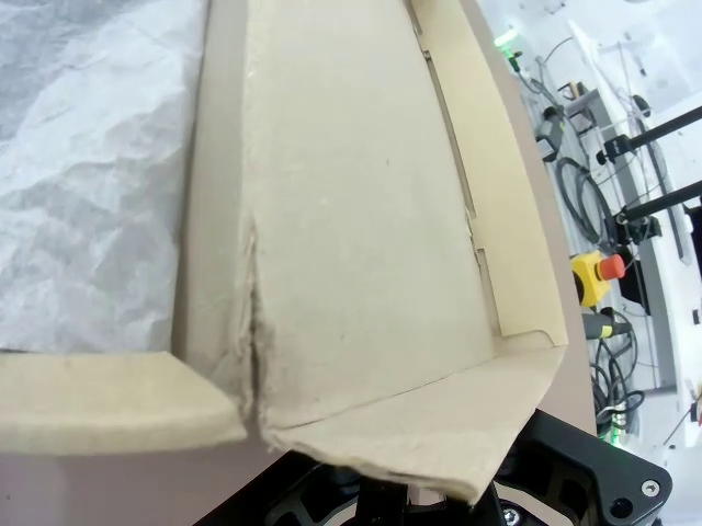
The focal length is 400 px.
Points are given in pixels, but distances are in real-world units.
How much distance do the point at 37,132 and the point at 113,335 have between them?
0.055 metres

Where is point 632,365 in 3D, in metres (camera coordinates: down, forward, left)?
(0.193, 0.645, -0.561)

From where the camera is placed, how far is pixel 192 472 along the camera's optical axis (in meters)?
0.143

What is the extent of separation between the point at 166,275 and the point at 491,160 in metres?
0.222

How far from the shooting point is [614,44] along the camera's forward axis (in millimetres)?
919

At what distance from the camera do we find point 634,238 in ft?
2.346

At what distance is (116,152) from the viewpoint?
0.079m

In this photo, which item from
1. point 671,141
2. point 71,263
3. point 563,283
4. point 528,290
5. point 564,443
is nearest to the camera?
point 71,263

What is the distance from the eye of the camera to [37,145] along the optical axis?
6.8cm

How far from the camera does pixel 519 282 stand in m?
0.227

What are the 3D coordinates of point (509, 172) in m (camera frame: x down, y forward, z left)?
(-0.063, 0.241, -0.102)

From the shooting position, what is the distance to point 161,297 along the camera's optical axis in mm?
89

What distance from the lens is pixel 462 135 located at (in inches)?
10.23

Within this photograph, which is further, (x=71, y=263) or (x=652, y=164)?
(x=652, y=164)

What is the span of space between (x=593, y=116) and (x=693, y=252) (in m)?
0.616

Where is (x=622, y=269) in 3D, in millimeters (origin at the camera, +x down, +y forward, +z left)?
(0, 533, -429)

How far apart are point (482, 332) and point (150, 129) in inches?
7.13

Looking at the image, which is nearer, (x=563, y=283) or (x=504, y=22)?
(x=563, y=283)

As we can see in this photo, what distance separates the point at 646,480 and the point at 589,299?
1.892ft

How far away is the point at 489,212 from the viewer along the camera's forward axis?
0.243 m

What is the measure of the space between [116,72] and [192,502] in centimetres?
16.2

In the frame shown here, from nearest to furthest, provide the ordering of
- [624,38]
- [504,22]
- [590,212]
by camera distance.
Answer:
[504,22] < [590,212] < [624,38]
